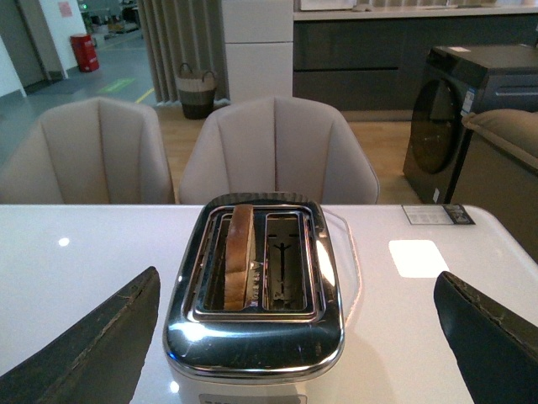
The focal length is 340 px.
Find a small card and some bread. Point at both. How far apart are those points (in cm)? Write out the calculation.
Small card: pixel (437, 215), depth ≈ 72.2 cm
Bread: pixel (239, 253), depth ≈ 29.6 cm
Offset in the image plane ≈ 39.2 cm
Depth offset = 72.2 - 29.6 = 42.6 cm
Total distance = sqrt(offset in the image plane^2 + depth offset^2) = sqrt(39.2^2 + 42.6^2) = 57.9 cm
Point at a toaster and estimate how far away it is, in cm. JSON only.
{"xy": [253, 337], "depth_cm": 26.4}
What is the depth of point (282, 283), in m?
0.464
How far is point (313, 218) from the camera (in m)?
0.396
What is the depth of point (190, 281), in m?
0.317
